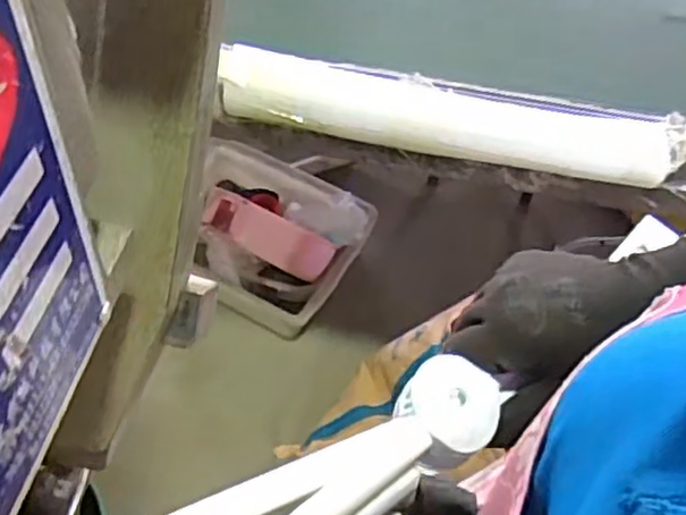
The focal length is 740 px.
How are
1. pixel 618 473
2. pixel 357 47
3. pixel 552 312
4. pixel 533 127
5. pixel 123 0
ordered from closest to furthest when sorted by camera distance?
pixel 123 0, pixel 618 473, pixel 552 312, pixel 533 127, pixel 357 47

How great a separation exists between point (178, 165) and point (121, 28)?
1.69 inches

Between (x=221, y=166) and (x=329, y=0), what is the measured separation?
0.978m

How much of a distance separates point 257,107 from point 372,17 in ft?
0.933

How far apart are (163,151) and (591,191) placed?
0.734m

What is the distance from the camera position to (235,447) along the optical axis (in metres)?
1.522

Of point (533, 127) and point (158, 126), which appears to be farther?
point (533, 127)

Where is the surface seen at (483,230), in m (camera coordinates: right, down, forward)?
(0.337, -0.068, 1.799)

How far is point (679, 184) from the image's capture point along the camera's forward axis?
826 millimetres

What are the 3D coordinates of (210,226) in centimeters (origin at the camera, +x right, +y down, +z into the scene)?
(-29.6, -7.1, 163.4)

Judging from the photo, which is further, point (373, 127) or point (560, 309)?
point (373, 127)

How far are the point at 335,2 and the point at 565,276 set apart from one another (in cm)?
72.4

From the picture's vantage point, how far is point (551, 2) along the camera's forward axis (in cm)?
104.1

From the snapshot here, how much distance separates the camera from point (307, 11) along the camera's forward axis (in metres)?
0.991

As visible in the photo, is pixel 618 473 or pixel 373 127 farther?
pixel 373 127

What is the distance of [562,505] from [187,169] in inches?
6.05

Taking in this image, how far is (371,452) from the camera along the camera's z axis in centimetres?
37.2

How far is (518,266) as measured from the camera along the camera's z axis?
0.406 metres

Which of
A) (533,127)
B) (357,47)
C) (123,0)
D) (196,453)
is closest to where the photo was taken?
(123,0)

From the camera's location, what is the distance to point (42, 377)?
156mm

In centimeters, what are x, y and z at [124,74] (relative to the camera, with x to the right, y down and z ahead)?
(-6.5, -5.4, 21.0)

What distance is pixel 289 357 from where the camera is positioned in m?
1.655

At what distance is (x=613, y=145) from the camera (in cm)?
80.5
